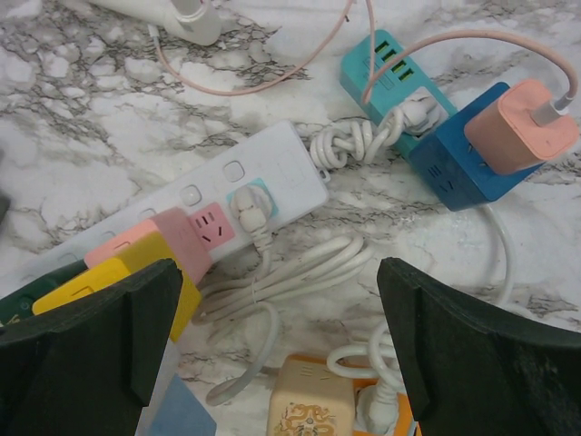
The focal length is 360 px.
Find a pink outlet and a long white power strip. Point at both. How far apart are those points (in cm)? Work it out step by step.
Pink outlet: at (212, 227), depth ~ 30.2 cm
Long white power strip: at (273, 161), depth ~ 29.4 cm
Offset across the image ~ 7.5 cm
Depth offset = 30.2 - 29.4 = 0.8 cm
Straight-line distance = sqrt(offset across the image**2 + depth offset**2) = sqrt(7.5**2 + 0.8**2) = 7.5 cm
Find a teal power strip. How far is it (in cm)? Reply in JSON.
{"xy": [404, 77], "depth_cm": 29.2}
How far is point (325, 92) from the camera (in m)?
0.33
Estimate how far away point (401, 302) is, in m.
0.12
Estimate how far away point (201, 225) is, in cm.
30.3
